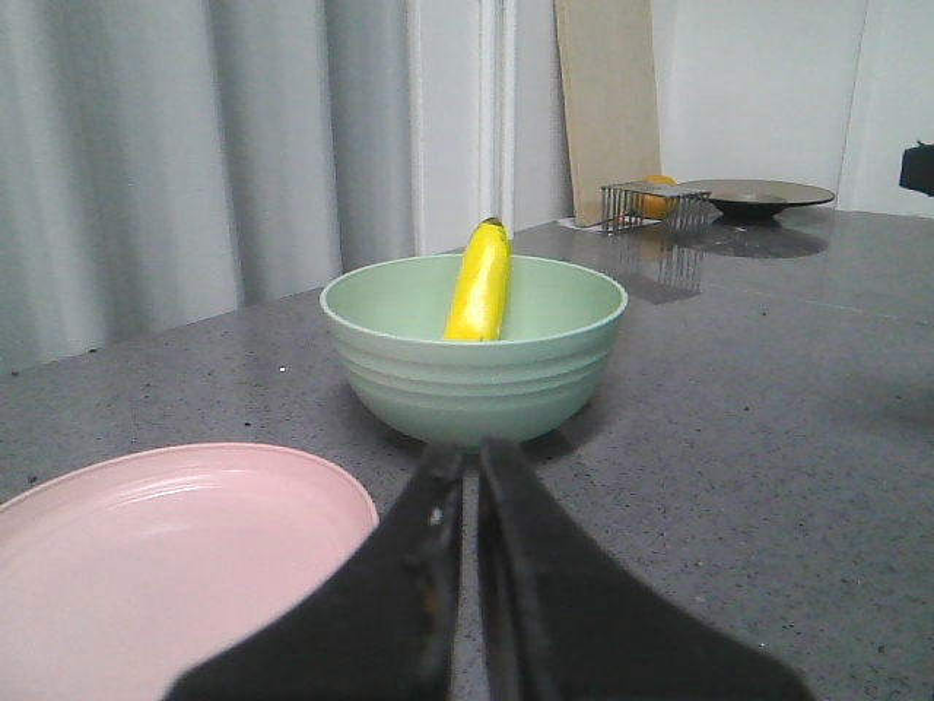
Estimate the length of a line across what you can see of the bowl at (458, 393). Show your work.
True size ~ 16.1 cm
Edge pixels: (335, 348), (608, 354)
Size in pixels = sqrt((608 - 335)**2 + (354 - 348)**2) = 273 px
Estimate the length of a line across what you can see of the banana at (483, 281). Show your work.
True size ~ 3.7 cm
Edge pixels: (458, 275), (506, 287)
Size in pixels = sqrt((506 - 458)**2 + (287 - 275)**2) = 49 px
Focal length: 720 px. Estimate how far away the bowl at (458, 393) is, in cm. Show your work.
Depth = focal length * true size / size in pixels = 720 * 16.1 / 273 = 42.5 cm
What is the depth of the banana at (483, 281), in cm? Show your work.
Depth = focal length * true size / size in pixels = 720 * 3.7 / 49 = 54.4 cm
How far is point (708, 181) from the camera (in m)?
1.32
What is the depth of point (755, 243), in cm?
105.4
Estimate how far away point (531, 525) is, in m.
0.08
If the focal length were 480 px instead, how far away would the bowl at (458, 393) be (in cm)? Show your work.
Depth = focal length * true size / size in pixels = 480 * 16.1 / 273 = 28.3 cm
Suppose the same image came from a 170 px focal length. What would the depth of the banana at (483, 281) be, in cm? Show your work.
Depth = focal length * true size / size in pixels = 170 * 3.7 / 49 = 12.8 cm
